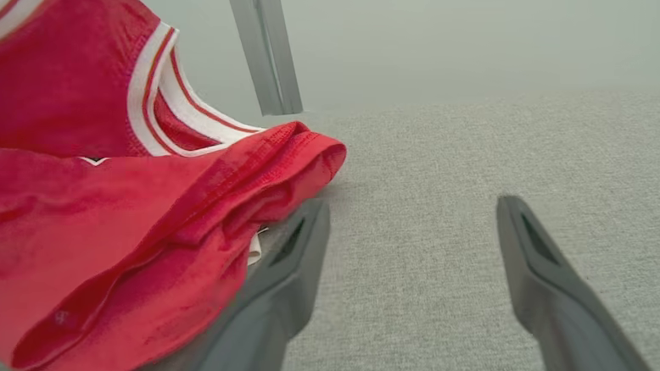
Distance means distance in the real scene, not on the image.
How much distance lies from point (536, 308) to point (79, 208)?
0.269 metres

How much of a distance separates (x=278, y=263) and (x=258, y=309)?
1.3 centimetres

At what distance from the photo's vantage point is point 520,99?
42.0cm

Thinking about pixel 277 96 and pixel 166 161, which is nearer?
pixel 166 161

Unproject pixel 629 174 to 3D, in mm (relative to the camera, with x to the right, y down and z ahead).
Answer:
(219, -7, 276)

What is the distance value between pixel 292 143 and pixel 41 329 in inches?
6.02

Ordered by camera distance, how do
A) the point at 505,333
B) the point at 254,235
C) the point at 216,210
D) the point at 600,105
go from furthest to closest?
the point at 600,105, the point at 254,235, the point at 216,210, the point at 505,333

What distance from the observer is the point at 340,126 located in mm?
404

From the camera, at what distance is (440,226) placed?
260 mm

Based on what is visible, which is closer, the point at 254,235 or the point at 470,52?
the point at 254,235

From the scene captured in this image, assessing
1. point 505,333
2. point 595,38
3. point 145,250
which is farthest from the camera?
point 595,38

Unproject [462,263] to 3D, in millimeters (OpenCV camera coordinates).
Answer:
(76, 45, 233)

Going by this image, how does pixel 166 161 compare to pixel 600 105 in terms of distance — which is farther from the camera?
pixel 600 105

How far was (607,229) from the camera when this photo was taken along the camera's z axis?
0.236 metres

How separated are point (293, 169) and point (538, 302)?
19.8 centimetres

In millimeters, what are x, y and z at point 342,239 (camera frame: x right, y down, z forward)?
(8, 34, 264)

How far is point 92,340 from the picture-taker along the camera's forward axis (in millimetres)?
198

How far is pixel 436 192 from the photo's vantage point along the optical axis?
0.289 m

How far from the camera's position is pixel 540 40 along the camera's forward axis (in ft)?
2.145

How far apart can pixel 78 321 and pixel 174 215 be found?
60mm

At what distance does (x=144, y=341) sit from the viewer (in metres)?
0.197

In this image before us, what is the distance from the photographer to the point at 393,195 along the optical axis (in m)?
0.294

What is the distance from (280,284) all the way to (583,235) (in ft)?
0.731
